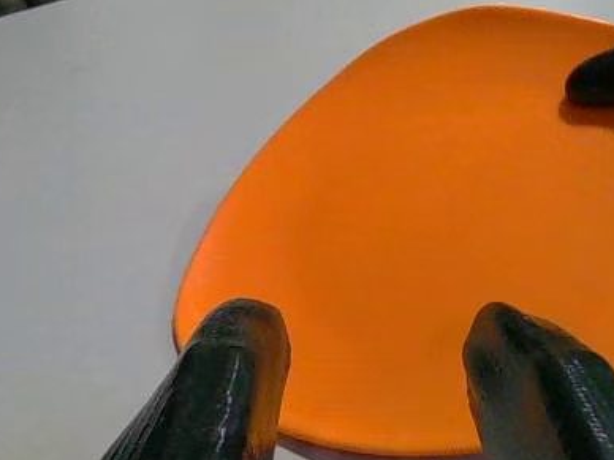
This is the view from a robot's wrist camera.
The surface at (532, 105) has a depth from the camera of 283 millimeters.
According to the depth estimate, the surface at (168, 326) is 266 millimeters from the camera.
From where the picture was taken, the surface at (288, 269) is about 281 millimeters away.
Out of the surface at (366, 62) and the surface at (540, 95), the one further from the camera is the surface at (366, 62).
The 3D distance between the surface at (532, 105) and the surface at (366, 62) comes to 104 millimeters.
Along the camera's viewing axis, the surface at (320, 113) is 346 millimeters out.
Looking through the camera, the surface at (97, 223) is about 336 millimeters away.
